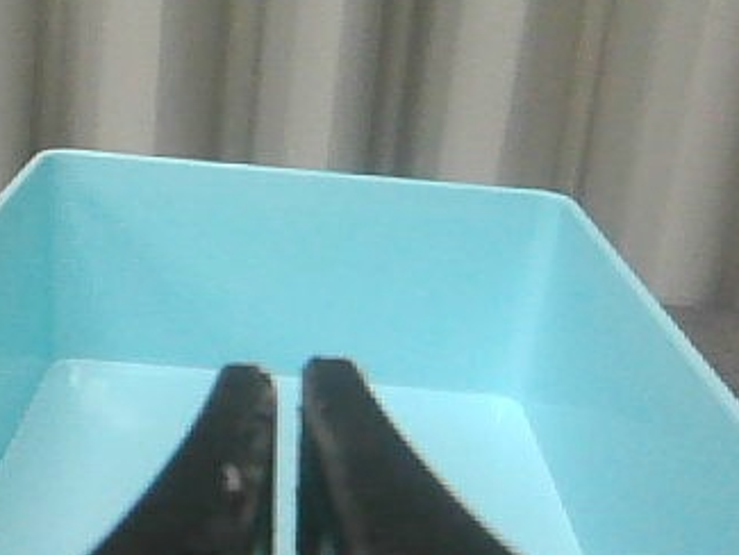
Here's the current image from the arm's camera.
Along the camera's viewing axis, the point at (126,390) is 49.2 cm out.
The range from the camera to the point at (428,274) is 51.0 cm.
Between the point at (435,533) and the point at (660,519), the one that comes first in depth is the point at (435,533).
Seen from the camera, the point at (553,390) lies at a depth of 48.0 cm.
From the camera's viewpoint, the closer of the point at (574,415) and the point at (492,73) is the point at (574,415).
